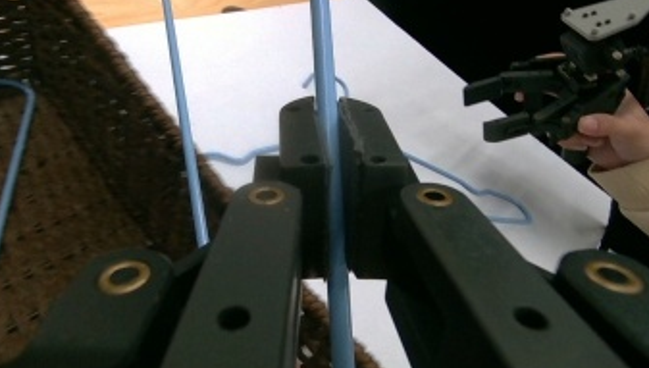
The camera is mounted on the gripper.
- i need the depth for the spot at [488, 137]
- Approx. 0.405 m
- Which sits in front relative to the camera, the spot at [29, 91] or the spot at [422, 245]?
- The spot at [422, 245]
- Next, the distance between the spot at [339, 303] and the spot at [29, 91].
- Approx. 0.334 m
- What depth does the camera see the spot at [251, 174] at?
- Approx. 0.364 m
- Compute the depth of the spot at [339, 303] in camera coordinates.
- Approx. 0.097 m
- Which of the spot at [311, 85] and the spot at [210, 133] is at the front, depth-wise?
- The spot at [210, 133]
